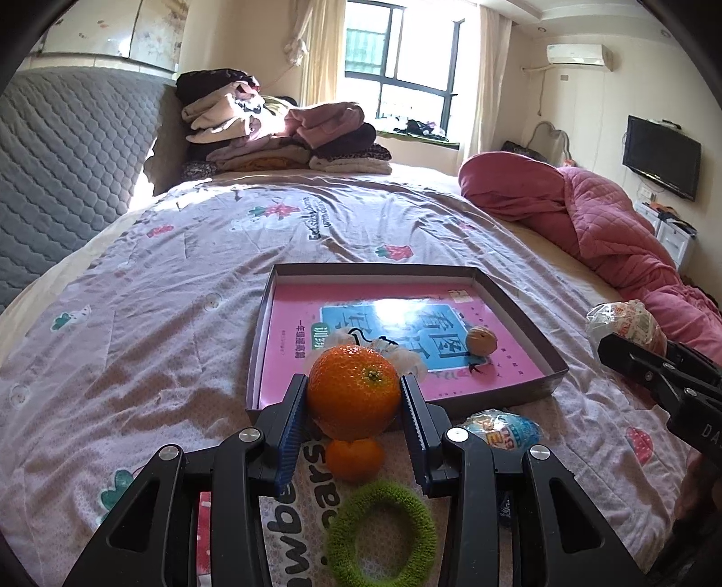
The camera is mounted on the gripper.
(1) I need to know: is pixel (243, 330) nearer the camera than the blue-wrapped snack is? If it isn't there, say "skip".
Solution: no
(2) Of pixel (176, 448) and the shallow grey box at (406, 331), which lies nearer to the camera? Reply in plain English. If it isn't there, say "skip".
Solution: Pretty sure it's pixel (176, 448).
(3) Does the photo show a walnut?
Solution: yes
